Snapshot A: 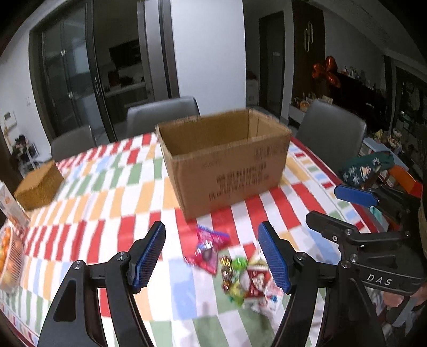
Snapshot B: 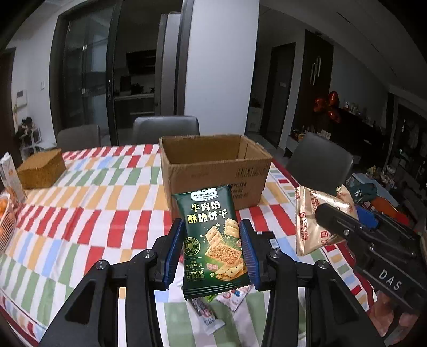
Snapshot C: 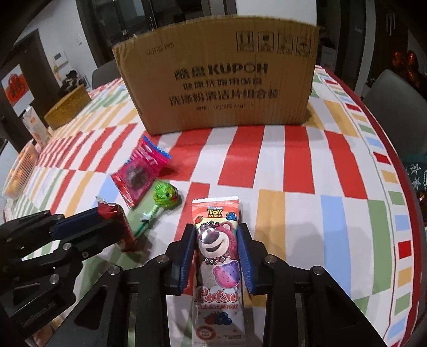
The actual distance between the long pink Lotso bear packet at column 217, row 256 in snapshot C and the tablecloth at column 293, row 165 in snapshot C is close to 13 cm.
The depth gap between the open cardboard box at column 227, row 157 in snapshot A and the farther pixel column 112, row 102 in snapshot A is 240 cm.
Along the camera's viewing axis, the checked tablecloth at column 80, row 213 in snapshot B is 33 cm out.
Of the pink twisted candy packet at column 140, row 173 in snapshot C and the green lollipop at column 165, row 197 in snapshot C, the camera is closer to the green lollipop.
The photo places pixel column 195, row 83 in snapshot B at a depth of 124 cm.
